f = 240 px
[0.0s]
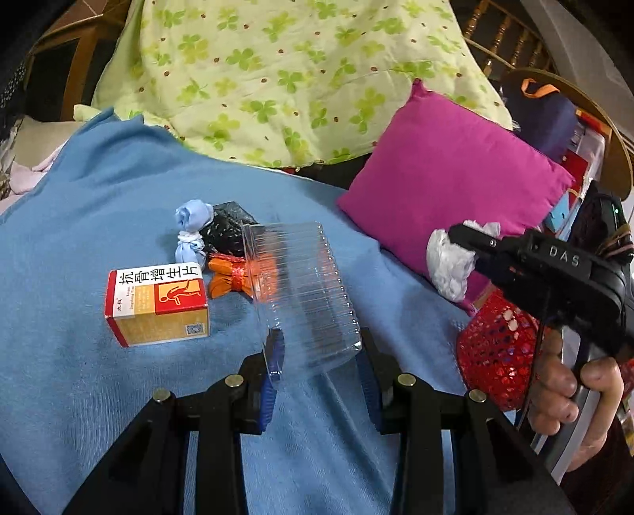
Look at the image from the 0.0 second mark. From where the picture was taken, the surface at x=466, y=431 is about 5.3 cm away.
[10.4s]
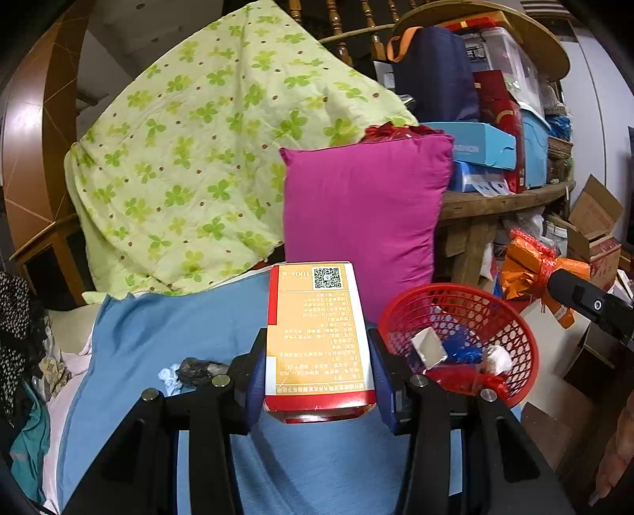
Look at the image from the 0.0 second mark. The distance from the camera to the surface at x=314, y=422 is 16.6 cm.
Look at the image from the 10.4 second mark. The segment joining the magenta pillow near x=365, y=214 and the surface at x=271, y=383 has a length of 34.5 cm.
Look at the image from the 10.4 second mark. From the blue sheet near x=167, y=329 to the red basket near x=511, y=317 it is 78.8 cm.
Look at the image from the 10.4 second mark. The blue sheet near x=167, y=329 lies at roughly 58.1 cm from the camera.
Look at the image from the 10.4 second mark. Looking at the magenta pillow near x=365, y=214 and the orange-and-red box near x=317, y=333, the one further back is the magenta pillow.
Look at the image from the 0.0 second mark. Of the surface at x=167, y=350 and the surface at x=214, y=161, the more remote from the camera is the surface at x=214, y=161.
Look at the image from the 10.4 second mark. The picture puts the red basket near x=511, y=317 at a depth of 28.3 cm.
